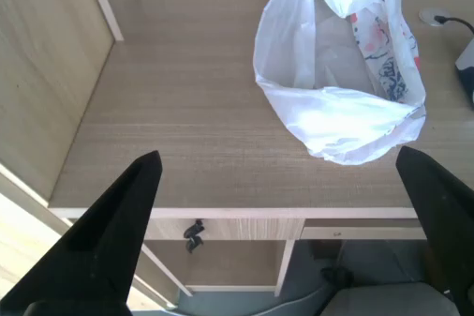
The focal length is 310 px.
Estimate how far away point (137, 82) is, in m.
0.475
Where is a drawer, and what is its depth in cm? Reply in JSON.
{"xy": [250, 229], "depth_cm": 44.3}
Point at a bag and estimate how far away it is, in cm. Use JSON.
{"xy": [337, 60], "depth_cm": 49.2}
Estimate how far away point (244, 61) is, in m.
0.504
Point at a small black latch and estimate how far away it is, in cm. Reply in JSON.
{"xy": [196, 228], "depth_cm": 39.9}
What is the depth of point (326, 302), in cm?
95.7
